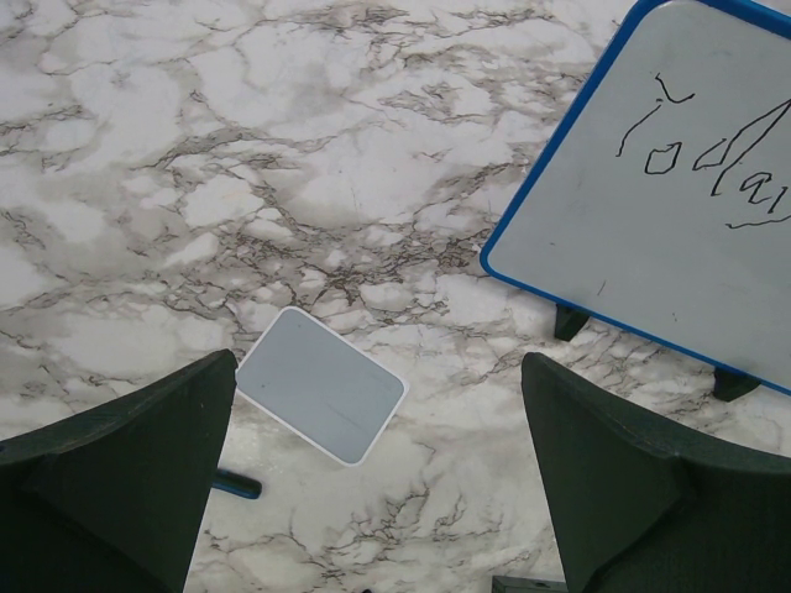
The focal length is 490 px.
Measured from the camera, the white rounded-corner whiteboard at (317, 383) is 32 centimeters away.
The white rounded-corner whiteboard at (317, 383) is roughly 7 centimeters across.
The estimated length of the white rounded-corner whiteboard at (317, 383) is 10 centimeters.
